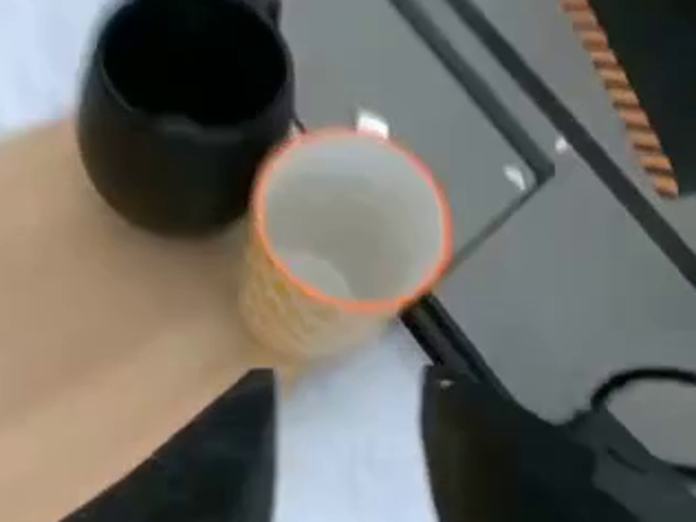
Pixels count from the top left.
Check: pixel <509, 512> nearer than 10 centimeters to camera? Yes.
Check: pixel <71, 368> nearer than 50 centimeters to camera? Yes.
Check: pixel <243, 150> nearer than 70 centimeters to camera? Yes.
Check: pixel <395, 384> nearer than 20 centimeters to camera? No.
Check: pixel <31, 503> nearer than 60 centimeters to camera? Yes.
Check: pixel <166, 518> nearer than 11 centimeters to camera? Yes.
